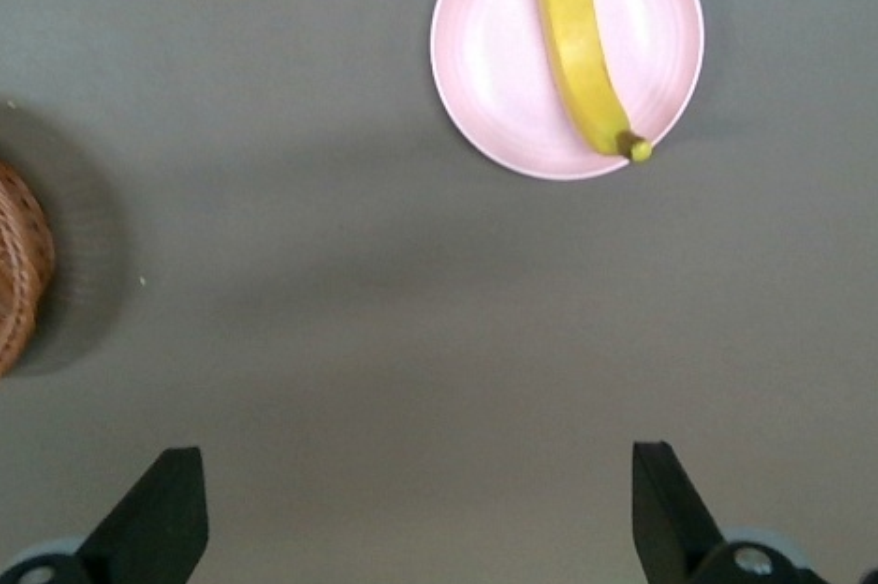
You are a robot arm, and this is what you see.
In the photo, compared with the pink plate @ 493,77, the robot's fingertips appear lower.
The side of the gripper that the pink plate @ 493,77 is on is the right.
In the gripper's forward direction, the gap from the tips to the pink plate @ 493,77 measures 39 centimeters.
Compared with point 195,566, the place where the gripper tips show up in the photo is higher.
